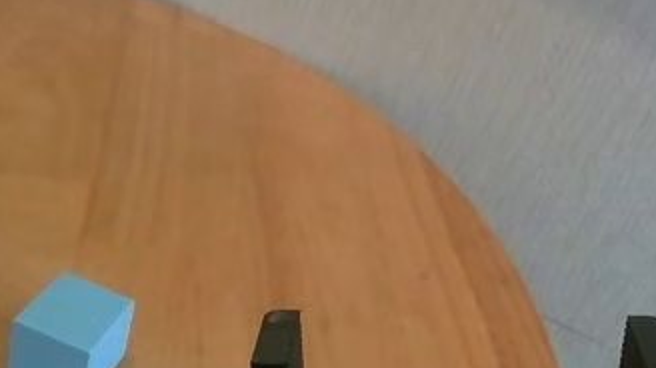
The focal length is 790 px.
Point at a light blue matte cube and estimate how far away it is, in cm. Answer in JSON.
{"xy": [69, 345], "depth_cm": 26.9}
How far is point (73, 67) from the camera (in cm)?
47.4
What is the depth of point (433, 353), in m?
0.368
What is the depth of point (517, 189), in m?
0.577
